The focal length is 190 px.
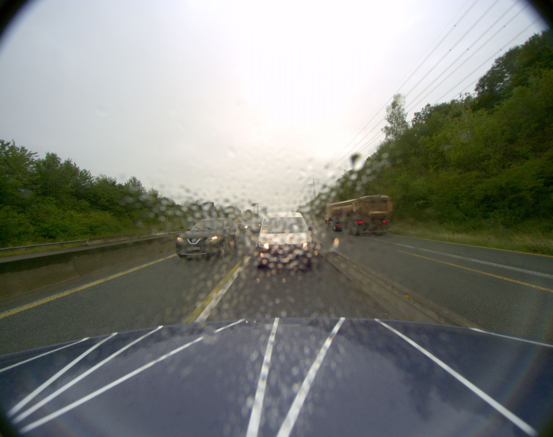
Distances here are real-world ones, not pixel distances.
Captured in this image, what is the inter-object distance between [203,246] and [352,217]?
13562 millimetres

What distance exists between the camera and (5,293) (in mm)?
4262

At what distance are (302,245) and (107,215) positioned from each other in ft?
140

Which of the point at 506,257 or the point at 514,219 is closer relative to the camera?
the point at 506,257

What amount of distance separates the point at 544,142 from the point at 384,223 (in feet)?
36.4

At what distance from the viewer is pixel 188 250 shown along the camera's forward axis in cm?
728

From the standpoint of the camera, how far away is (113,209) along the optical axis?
37574 mm

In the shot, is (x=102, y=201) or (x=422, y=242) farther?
(x=102, y=201)

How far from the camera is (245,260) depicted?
7.98 m

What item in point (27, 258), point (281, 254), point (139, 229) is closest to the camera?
point (281, 254)

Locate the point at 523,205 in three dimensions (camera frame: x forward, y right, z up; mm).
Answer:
(10412, 13171, 833)

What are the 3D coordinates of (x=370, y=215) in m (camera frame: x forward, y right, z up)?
(12.87, 6.19, 0.37)

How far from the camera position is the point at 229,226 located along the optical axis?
32.6 ft

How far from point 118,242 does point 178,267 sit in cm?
2688

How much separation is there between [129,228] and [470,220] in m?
46.7

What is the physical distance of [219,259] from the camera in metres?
7.88

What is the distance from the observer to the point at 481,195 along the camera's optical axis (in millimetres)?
12349

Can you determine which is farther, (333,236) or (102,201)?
(102,201)

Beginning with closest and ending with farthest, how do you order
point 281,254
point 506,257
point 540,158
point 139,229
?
1. point 281,254
2. point 506,257
3. point 540,158
4. point 139,229

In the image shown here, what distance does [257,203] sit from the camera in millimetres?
60358

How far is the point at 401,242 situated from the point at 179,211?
66063mm

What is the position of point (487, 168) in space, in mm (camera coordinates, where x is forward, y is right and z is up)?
(14177, 15312, 3822)

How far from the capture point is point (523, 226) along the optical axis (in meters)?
9.99
